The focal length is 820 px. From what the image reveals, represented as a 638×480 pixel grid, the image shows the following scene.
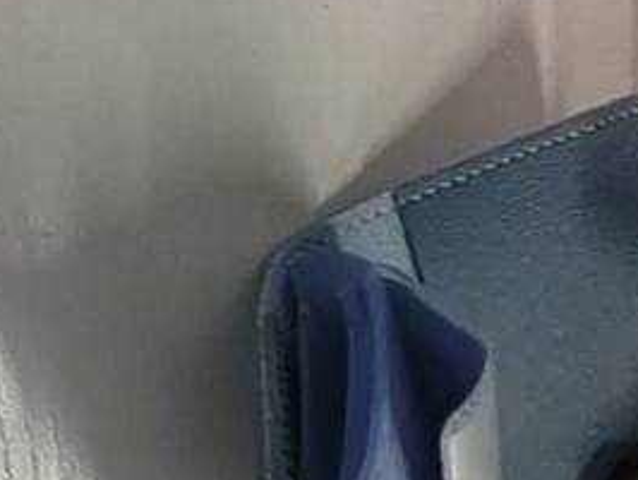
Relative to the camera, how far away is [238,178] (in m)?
0.133

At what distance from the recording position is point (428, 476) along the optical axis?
0.375ft

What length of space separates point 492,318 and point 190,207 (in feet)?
0.214

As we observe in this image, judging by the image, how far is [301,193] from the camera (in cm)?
14.1

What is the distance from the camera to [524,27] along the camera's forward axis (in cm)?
16.8

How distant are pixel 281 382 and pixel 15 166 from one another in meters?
0.057

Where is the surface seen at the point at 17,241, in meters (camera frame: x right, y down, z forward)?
(-0.044, 0.000, 0.113)

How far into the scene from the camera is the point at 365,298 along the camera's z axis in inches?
4.90

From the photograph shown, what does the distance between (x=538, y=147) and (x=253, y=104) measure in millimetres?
56

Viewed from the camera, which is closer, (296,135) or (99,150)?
(99,150)

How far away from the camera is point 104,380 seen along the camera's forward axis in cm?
12.5

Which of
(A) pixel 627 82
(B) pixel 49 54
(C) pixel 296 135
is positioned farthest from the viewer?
(A) pixel 627 82

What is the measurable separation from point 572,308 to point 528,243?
0.053 ft

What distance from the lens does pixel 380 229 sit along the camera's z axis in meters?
0.151

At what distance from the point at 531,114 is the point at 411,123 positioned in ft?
0.116

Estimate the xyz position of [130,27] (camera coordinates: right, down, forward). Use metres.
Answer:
(-0.028, -0.032, 0.118)

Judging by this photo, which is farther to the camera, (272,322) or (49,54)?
(272,322)

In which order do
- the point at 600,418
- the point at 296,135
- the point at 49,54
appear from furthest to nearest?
the point at 600,418, the point at 296,135, the point at 49,54

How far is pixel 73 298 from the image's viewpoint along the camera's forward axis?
12.0cm

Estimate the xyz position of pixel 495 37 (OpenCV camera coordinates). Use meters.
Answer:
(0.037, -0.042, 0.163)

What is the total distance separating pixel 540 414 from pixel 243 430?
0.063 m

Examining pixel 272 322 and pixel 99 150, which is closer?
pixel 99 150

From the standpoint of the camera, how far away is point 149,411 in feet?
0.429
